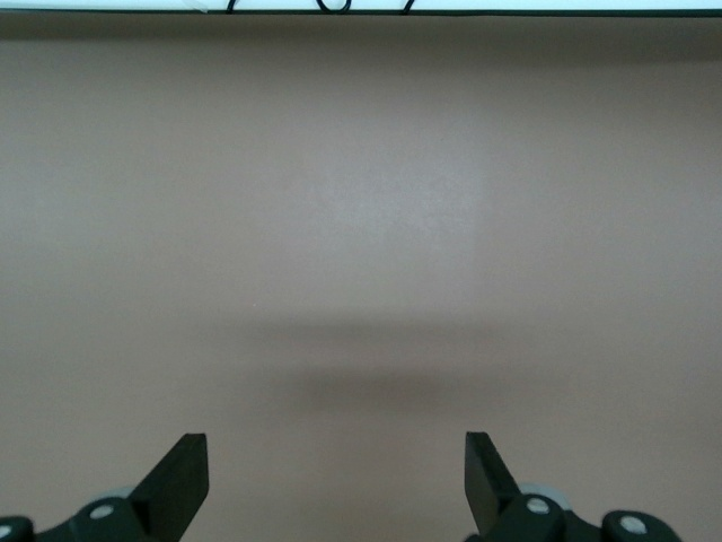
How far does the spot at pixel [60, 302] lie from the point of view of this shot? No need to be exact. Answer: 567mm
What depth does the camera see the spot at pixel [223, 526] at? No need to be exact. Answer: 570mm
Depth of the spot at pixel [291, 364] from the viewer? No need to be exact. Answer: 558mm
Camera distance of the spot at pixel [681, 414]? No need to be exact. Answer: 542mm
